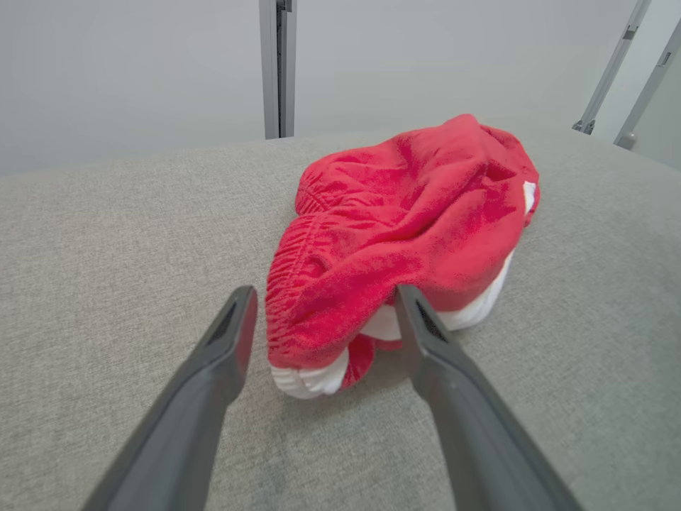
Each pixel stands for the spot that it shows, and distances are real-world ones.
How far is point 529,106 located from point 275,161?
0.906 metres

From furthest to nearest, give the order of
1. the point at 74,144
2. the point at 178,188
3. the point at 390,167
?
1. the point at 74,144
2. the point at 178,188
3. the point at 390,167

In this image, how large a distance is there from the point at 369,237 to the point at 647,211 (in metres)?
0.368

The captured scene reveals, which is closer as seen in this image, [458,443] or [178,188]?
[458,443]

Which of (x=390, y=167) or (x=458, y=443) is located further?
(x=390, y=167)

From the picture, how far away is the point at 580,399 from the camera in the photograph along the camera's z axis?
17.9cm

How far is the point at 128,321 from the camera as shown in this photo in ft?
0.581

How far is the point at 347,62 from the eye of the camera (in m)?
0.666

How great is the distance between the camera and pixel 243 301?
0.094m

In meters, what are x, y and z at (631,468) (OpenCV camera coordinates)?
(0.133, 0.097, 0.158)

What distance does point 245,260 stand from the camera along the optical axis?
21.8cm

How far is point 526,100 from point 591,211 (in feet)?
2.538

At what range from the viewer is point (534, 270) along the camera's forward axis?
0.798 ft

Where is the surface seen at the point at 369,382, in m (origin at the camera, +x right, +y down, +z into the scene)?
(0.014, 0.061, 0.169)

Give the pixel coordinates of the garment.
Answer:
(412,213)

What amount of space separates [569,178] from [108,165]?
483 millimetres

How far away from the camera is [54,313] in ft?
0.582

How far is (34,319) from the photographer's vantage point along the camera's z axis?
0.173 m
